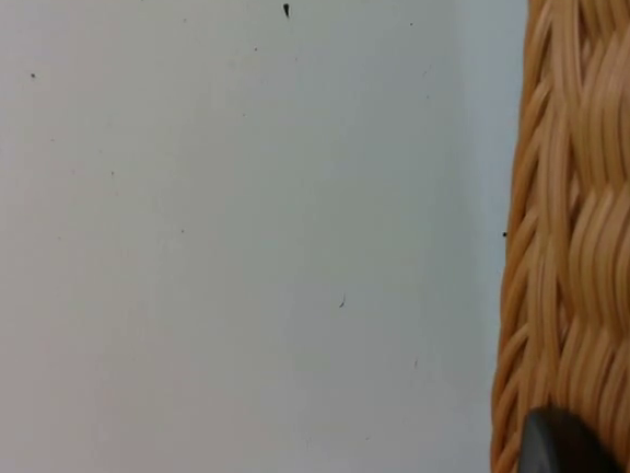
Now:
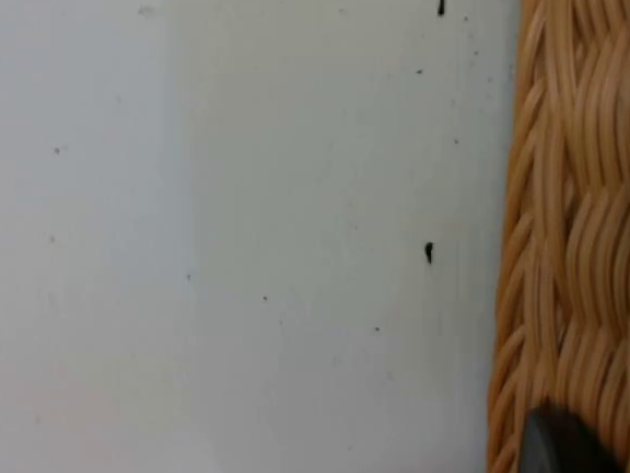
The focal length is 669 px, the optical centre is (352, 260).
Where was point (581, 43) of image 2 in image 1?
moved
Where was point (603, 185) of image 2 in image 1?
moved
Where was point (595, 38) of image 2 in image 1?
moved
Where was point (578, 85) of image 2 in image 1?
moved
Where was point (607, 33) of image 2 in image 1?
moved
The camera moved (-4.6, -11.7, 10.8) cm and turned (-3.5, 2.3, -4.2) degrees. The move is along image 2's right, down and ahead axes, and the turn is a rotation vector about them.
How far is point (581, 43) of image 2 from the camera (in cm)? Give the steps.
Match in image 1: it moved, so can't triangulate
Depth by eye ≈ 11.5 cm
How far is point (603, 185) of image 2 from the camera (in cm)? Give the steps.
Match in image 1: it moved, so can't triangulate
Depth by eye ≈ 10.9 cm
